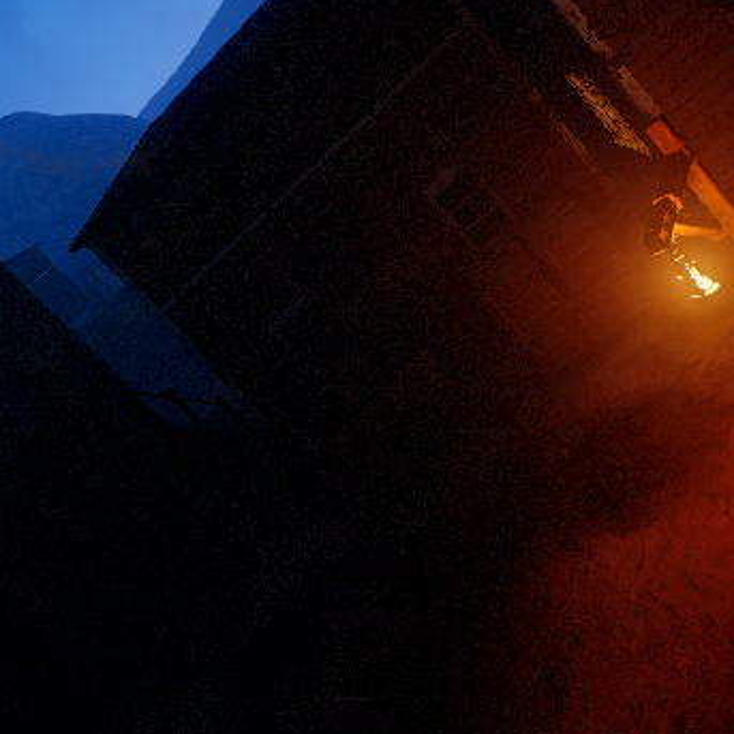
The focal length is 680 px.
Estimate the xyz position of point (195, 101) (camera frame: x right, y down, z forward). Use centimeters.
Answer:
(-324, -503, 1219)

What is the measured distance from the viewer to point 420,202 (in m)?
12.5

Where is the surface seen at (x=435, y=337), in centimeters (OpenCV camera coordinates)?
(126, -65, 1353)

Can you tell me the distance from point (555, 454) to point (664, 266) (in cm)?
384

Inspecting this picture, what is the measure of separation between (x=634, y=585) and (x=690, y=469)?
1.51 m

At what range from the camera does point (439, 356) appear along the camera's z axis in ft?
45.4

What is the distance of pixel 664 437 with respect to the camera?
8749mm

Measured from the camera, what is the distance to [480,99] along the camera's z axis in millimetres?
11681

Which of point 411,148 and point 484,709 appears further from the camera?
point 411,148

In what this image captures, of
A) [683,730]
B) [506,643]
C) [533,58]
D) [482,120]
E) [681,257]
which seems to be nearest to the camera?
[681,257]

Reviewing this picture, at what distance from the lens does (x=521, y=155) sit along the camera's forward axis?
39.6 feet

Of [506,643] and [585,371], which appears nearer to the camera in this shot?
[506,643]

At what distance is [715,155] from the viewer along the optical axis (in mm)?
9239

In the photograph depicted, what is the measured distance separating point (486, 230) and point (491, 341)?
84.8 inches

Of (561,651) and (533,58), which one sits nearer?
(561,651)

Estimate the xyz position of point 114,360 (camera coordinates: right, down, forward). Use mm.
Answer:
(-13687, -450, 35674)

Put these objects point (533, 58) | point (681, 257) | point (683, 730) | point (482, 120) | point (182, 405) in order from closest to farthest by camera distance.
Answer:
point (681, 257), point (683, 730), point (482, 120), point (533, 58), point (182, 405)

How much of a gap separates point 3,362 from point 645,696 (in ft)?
53.7

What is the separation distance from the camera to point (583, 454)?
9593 mm

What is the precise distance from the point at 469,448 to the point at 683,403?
3653mm

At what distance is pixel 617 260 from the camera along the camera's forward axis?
35.1ft

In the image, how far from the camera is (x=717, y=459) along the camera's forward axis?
794cm

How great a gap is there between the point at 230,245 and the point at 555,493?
7.30 m
